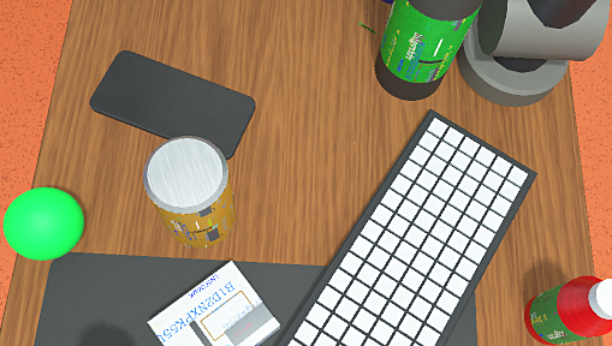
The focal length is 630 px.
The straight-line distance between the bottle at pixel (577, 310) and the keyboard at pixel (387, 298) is 17cm.
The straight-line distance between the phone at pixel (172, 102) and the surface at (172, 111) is 1cm.
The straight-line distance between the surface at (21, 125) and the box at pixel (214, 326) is 112cm.
